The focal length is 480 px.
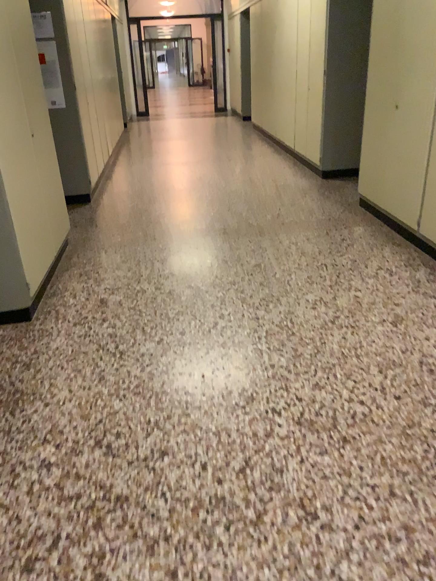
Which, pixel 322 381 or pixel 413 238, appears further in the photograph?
pixel 413 238

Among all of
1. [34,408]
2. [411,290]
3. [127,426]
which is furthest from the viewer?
[411,290]

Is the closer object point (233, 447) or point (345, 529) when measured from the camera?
point (345, 529)

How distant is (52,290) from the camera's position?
320cm

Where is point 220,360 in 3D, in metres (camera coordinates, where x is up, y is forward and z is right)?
(-0.38, 2.40, 0.02)

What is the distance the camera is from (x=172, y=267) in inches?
136

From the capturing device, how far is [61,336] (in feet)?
8.79

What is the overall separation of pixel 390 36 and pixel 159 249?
7.81 ft

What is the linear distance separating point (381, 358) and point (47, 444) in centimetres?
157

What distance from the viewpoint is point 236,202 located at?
488 centimetres

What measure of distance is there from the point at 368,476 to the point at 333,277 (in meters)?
1.71

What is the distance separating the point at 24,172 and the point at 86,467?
173 cm

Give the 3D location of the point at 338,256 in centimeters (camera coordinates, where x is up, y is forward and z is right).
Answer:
(20, 354, 89)

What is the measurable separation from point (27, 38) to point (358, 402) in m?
2.59

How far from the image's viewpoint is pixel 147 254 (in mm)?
3717

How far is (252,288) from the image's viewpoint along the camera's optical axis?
313cm

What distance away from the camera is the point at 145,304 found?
2.99m

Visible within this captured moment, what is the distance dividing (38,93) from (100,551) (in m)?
2.54

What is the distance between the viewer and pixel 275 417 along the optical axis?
6.58 ft

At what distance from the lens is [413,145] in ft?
11.2

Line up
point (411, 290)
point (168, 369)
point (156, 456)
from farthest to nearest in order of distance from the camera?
point (411, 290) > point (168, 369) > point (156, 456)

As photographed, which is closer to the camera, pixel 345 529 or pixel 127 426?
pixel 345 529

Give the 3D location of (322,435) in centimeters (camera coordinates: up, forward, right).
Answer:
(-60, 190, 42)
